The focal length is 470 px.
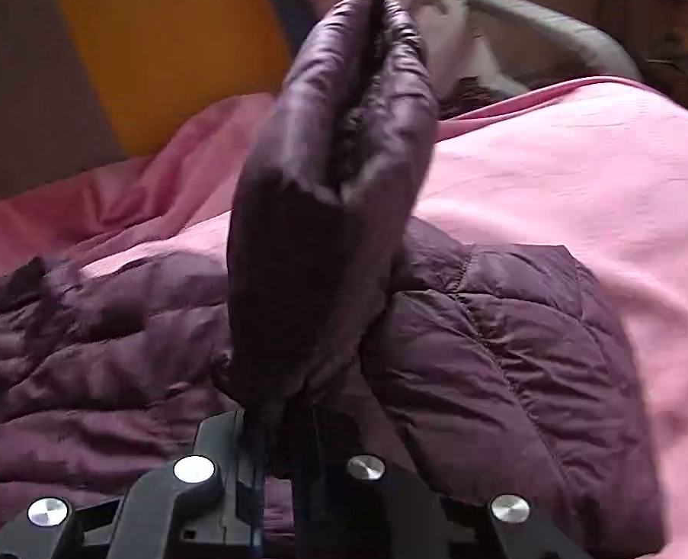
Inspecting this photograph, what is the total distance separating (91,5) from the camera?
707 millimetres

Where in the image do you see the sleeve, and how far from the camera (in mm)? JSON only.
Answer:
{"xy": [340, 210], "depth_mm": 64}

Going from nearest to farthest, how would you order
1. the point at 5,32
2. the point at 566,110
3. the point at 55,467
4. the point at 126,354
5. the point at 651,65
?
1. the point at 55,467
2. the point at 126,354
3. the point at 566,110
4. the point at 5,32
5. the point at 651,65

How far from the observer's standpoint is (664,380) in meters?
0.217

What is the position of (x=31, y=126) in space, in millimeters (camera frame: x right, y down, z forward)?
(-633, -317, 777)

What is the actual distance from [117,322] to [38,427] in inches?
3.65

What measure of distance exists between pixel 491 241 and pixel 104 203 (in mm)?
764

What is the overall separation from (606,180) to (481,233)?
0.409ft

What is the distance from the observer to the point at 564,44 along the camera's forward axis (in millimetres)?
653

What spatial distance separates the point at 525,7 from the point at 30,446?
3.161 ft

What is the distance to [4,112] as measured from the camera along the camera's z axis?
74.5 centimetres

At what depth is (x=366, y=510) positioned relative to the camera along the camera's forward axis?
70 millimetres

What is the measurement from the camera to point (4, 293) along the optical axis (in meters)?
0.361

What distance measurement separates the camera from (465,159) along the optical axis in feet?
1.247

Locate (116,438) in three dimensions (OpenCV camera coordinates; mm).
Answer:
(-126, 92, 235)

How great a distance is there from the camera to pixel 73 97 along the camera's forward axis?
0.777 meters

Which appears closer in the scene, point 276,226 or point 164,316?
point 276,226

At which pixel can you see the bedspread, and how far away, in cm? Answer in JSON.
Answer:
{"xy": [652, 226], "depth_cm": 28.7}

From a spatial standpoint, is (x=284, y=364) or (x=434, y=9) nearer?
(x=284, y=364)
